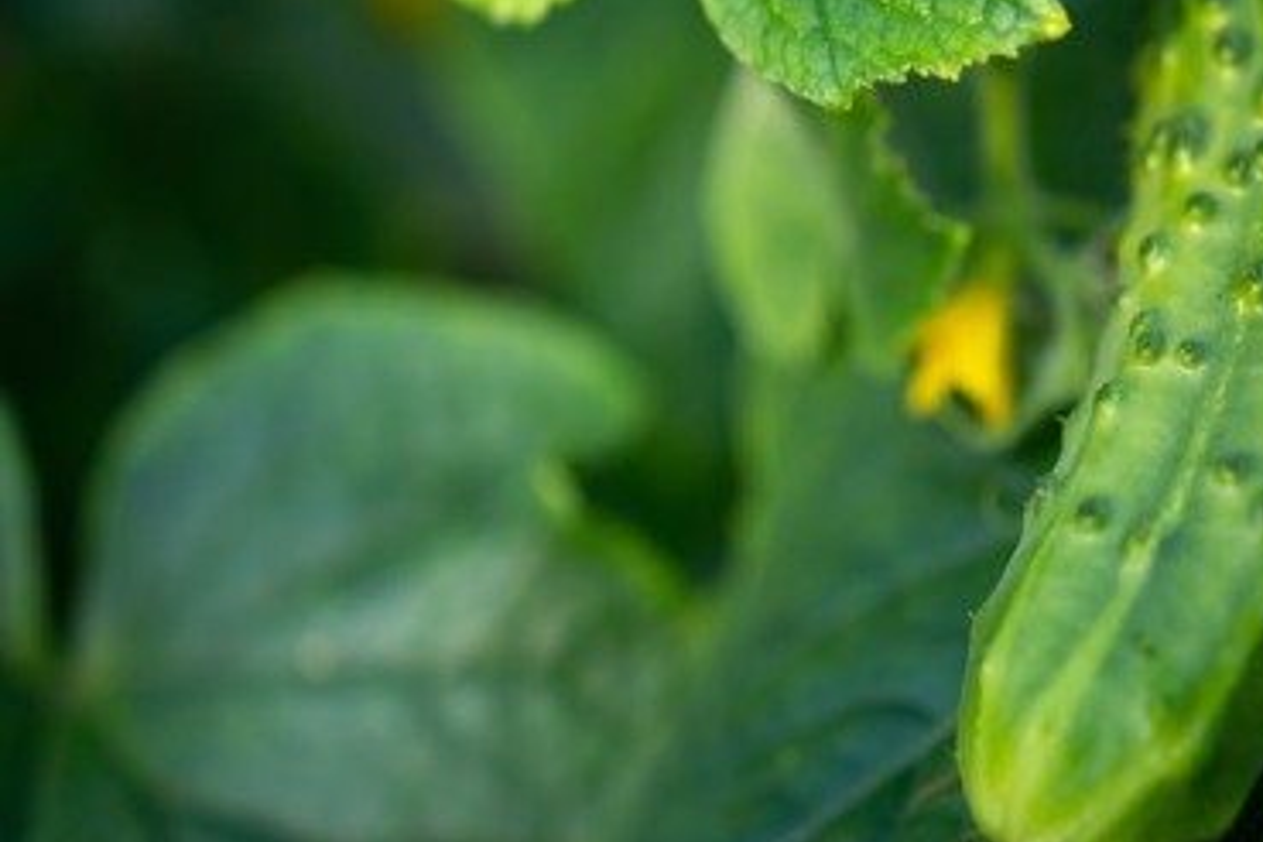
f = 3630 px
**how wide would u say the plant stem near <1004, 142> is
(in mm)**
5 millimetres

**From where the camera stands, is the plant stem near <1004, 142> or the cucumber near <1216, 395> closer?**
The cucumber

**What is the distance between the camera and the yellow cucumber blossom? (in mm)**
421 millimetres

